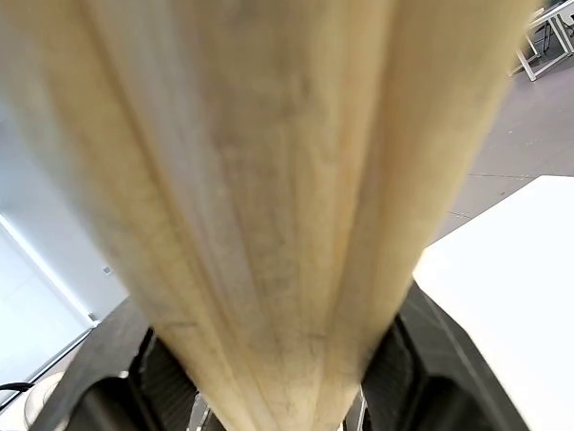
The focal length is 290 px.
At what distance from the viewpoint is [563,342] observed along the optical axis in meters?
0.328

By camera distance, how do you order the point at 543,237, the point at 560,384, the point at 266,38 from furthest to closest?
the point at 543,237 > the point at 560,384 > the point at 266,38

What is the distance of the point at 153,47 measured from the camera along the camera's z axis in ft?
0.114

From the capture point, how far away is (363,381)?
0.237 ft

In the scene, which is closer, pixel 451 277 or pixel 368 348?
pixel 368 348

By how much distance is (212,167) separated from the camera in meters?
0.041

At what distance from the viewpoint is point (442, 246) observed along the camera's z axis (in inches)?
25.81

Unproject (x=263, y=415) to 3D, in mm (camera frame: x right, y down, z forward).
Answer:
(-6, 53, 74)

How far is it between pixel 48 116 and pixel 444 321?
7.5 centimetres

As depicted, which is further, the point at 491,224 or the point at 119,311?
the point at 491,224

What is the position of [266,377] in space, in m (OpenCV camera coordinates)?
(-0.005, 0.037, 0.064)

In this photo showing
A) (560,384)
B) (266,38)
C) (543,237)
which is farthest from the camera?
(543,237)

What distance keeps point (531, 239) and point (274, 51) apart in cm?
63.6

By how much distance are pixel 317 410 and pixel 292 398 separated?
0.45 inches

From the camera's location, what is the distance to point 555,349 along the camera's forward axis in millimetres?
327

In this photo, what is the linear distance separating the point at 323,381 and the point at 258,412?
0.069ft

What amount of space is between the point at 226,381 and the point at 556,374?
40.8 centimetres

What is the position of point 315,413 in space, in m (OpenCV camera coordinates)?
(0.008, 0.054, 0.076)

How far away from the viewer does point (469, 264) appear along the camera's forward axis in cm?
54.8

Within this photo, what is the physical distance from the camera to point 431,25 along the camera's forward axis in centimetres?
3.5

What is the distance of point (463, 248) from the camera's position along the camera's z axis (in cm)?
60.1

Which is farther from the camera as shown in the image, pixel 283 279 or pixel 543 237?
pixel 543 237

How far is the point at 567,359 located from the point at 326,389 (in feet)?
1.312
